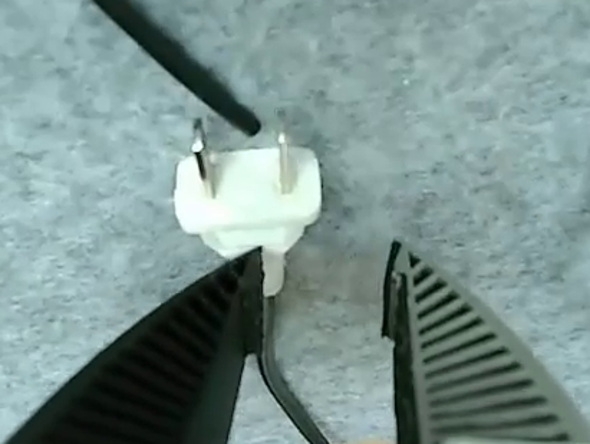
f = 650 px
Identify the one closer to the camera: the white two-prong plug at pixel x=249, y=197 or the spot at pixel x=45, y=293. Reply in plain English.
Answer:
That would be the white two-prong plug at pixel x=249, y=197.
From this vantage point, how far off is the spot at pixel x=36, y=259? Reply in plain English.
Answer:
13.0 cm.
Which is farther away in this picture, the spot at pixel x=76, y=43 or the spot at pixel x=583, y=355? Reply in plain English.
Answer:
My answer is the spot at pixel x=583, y=355.
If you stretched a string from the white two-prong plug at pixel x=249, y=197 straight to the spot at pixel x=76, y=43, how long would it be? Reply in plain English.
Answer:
Close to 3.7 cm.
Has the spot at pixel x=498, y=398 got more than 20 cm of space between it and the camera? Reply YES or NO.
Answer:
NO
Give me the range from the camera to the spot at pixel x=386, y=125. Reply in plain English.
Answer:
Depth: 10.7 cm.
